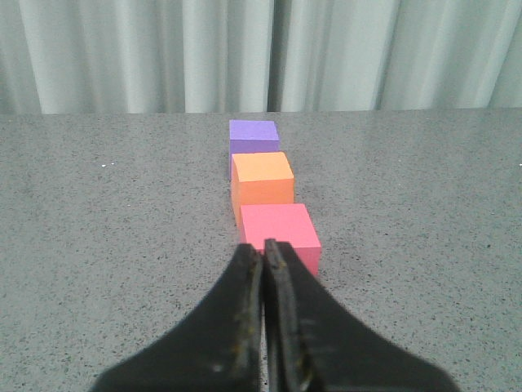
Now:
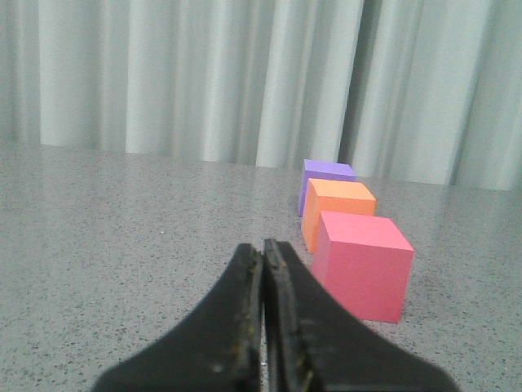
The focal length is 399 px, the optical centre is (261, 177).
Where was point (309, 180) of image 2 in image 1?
[233, 156]
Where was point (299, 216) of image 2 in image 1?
[230, 180]
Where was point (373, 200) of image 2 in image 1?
[291, 178]
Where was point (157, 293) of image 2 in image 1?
[95, 309]
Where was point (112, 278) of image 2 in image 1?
[51, 299]
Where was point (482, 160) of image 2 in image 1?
[405, 81]
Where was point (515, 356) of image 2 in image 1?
[405, 316]
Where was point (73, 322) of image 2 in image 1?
[21, 360]
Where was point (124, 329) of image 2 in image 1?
[69, 358]
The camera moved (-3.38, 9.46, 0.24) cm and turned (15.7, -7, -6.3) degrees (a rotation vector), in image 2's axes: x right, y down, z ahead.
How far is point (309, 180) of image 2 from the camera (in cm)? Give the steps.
In image 1: (233, 156)
Lens distortion: small
Corrected for the turn = (233, 156) rotated by (-15.7, 7, 6.3) degrees = (278, 266)
Parallax in y = 266 - 180 = 86 px
Pixels from centre = 266 - 177 = 89 px
Depth = (focal length * move down - pixels from centre * move ahead) / parallax = (399 * 9.46 - 89 * 0.24) / 86 = (3774.54 - 21.36) / 86 = 3753.18 / 86 = 43.6 cm
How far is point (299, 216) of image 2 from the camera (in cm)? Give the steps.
In image 1: (230, 180)
Lens distortion: small
Corrected for the turn = (230, 180) rotated by (-15.7, 7, 6.3) degrees = (272, 291)
Parallax in y = 291 - 216 = 75 px
Pixels from centre = 291 - 177 = 114 px
Depth = (focal length * move down - pixels from centre * move ahead) / parallax = (399 * 9.46 - 114 * 0.24) / 75 = (3774.54 - 27.36) / 75 = 3747.18 / 75 = 50.0 cm
